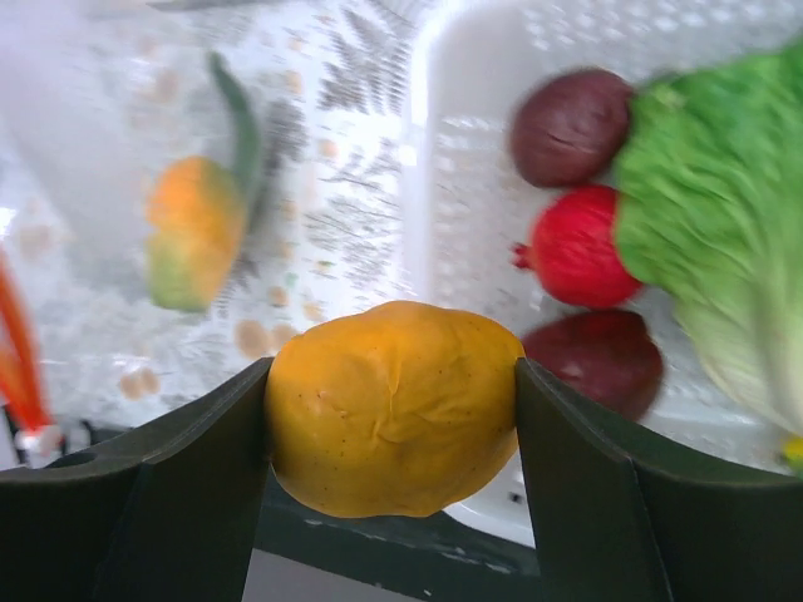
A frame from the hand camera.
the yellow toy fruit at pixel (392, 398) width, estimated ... 0.063 m
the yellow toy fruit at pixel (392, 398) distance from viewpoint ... 0.112 m
